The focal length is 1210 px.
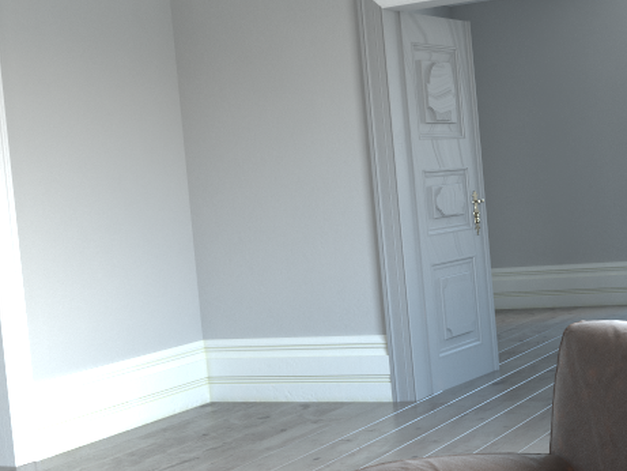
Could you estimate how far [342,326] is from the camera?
6566mm

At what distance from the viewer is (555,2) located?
995 centimetres

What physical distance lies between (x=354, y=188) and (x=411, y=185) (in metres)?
0.31

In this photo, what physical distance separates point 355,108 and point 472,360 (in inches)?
63.7

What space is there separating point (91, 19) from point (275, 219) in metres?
1.44

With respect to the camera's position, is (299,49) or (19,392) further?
(299,49)

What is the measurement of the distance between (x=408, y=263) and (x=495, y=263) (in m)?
4.17

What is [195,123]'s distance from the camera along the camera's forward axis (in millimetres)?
6951

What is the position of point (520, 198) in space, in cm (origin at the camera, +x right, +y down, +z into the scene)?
(177, -32, 1023)

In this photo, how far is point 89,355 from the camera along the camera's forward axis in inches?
244

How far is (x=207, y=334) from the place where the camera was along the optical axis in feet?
23.0

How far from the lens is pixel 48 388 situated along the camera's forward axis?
590 cm

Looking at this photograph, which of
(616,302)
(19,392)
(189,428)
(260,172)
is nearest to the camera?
(19,392)

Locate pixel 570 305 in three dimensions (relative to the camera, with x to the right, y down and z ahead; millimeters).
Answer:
(2166, 590, 10033)

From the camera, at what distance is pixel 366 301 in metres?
6.48

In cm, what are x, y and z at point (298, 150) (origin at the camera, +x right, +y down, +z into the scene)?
(-8, -46, 662)

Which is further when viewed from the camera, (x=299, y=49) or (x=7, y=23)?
(x=299, y=49)

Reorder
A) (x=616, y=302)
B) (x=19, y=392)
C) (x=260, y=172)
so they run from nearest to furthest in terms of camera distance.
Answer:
(x=19, y=392) → (x=260, y=172) → (x=616, y=302)

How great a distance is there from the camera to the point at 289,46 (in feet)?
21.7

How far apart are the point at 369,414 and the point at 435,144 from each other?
5.13 feet

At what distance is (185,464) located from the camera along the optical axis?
536cm

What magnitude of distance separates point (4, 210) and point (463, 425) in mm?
2361

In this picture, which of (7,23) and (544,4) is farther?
(544,4)
